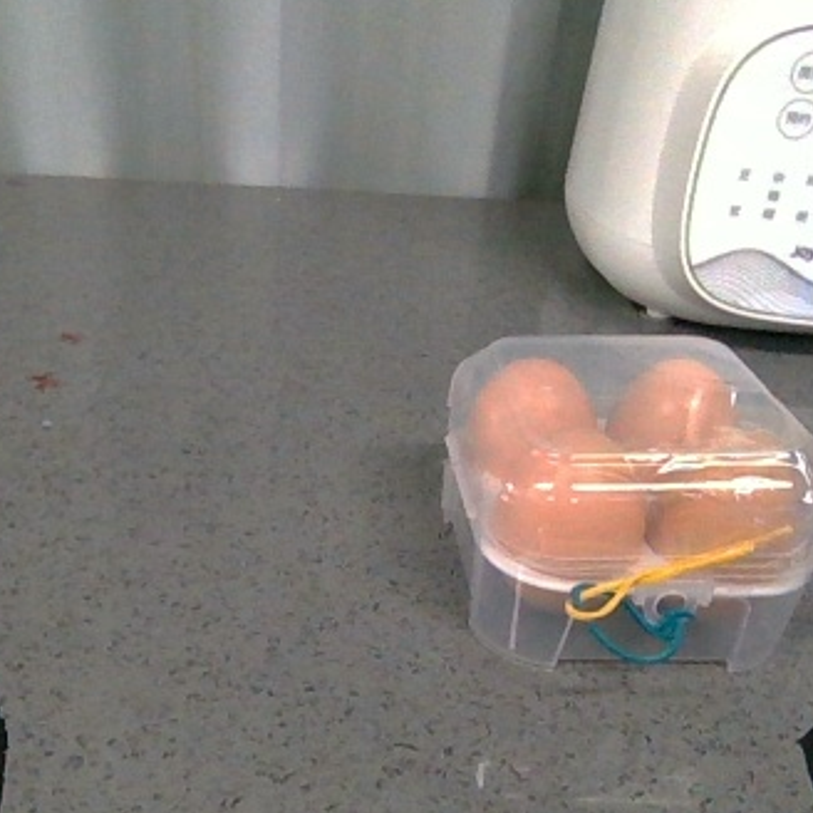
fingertip-to-box seen at (x=635, y=504) distance	7.1 in.
the egg seen at (x=531, y=400) camera distance	11.8 in.
lateral gap from the jaws to the egg seen at (x=531, y=400)	2.2 in to the right.
